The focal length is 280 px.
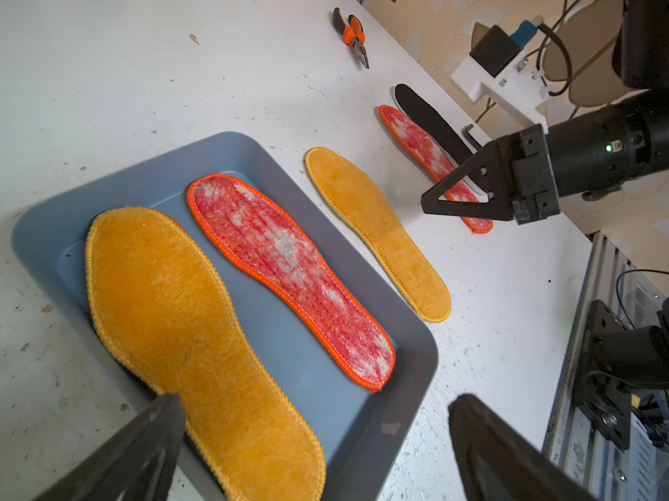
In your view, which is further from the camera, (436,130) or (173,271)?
(436,130)

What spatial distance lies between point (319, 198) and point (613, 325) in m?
0.460

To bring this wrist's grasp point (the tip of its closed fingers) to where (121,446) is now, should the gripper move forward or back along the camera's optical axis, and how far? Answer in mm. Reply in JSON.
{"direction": "back", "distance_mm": 30}

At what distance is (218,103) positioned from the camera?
0.316 m

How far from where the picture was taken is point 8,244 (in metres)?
0.179

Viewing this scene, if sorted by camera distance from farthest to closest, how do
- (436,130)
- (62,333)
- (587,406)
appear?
(436,130) → (587,406) → (62,333)

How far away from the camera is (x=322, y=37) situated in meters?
0.483

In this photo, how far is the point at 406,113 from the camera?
1.545 ft

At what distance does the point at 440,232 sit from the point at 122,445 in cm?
37.1

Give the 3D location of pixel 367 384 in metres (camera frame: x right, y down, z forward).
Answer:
(0.027, 0.104, 0.235)

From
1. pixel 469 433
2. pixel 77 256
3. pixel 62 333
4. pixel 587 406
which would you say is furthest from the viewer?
pixel 587 406

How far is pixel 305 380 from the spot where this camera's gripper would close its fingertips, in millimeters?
138

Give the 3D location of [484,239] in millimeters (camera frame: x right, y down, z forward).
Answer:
(212, -15, 410)

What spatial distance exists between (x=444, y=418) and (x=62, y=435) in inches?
11.11

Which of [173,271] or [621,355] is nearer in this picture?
[173,271]

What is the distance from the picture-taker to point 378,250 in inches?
12.42

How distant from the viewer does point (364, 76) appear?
0.479 m

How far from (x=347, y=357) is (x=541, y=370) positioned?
0.844 feet

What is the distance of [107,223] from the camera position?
0.191m

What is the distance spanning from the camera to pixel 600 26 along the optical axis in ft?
1.570

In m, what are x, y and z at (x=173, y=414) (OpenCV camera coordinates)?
(-0.051, 0.049, 0.086)

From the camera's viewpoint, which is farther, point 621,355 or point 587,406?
point 621,355

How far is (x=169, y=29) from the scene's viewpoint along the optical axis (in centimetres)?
33.7

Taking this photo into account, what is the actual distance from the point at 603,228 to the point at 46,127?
33.93 inches

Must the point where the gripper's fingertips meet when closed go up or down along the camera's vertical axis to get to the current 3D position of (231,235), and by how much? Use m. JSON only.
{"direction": "up", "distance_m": 0.062}

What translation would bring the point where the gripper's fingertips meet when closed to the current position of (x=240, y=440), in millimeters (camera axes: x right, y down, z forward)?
(-54, 63, 79)

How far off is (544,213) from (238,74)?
36.7 cm
